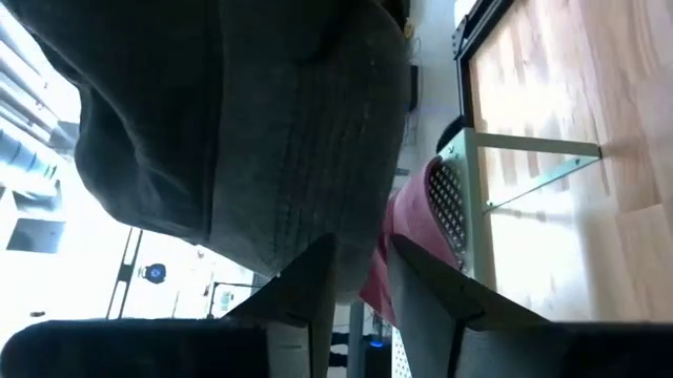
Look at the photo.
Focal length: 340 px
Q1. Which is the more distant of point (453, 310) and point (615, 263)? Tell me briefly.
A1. Comparing point (615, 263) and point (453, 310), the more distant object is point (615, 263).

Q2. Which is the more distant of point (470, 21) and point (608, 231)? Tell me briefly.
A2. Comparing point (608, 231) and point (470, 21), the more distant object is point (470, 21).

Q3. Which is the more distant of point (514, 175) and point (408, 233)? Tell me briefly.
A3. Comparing point (408, 233) and point (514, 175), the more distant object is point (514, 175).

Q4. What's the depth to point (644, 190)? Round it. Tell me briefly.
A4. From the viewpoint of this photo, point (644, 190) is 12 in away.

